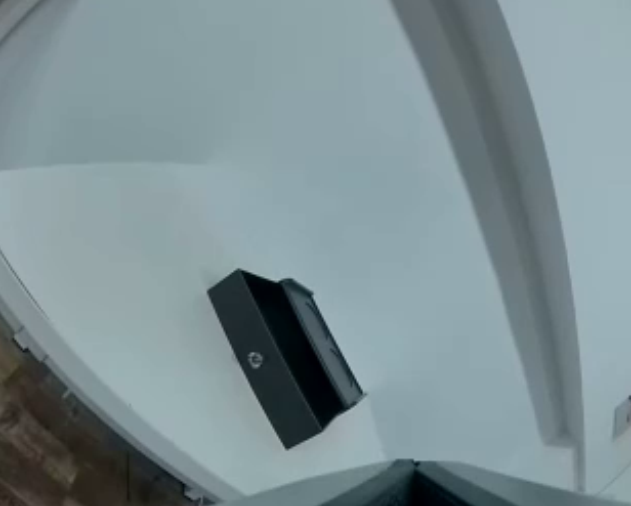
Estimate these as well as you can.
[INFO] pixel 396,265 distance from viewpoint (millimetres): 801
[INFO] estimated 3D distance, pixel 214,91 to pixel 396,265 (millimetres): 593
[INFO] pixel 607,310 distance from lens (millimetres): 718
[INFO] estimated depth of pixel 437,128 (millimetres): 722
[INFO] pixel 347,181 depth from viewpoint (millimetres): 742
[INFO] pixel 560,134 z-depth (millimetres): 569
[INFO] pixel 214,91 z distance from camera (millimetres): 671
